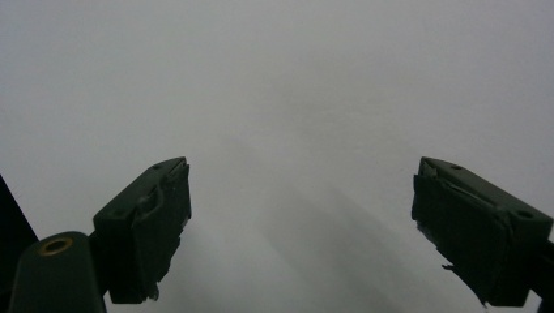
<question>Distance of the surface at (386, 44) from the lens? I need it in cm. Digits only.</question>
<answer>18</answer>
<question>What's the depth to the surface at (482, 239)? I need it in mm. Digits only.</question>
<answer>67</answer>
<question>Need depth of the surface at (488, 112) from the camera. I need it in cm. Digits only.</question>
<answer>16</answer>
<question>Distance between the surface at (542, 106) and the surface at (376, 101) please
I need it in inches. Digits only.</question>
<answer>3</answer>
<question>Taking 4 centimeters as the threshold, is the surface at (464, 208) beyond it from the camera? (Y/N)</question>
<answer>Y</answer>
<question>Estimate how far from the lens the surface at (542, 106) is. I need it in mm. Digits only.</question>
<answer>154</answer>
